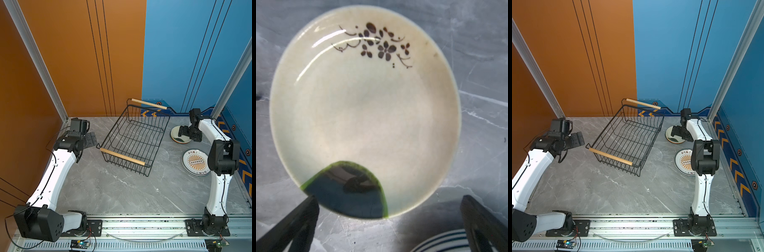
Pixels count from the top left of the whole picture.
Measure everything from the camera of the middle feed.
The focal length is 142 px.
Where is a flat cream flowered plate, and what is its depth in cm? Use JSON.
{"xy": [365, 113], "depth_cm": 13.4}
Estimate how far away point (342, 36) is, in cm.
11.1
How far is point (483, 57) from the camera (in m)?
0.13
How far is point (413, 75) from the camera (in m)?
0.12
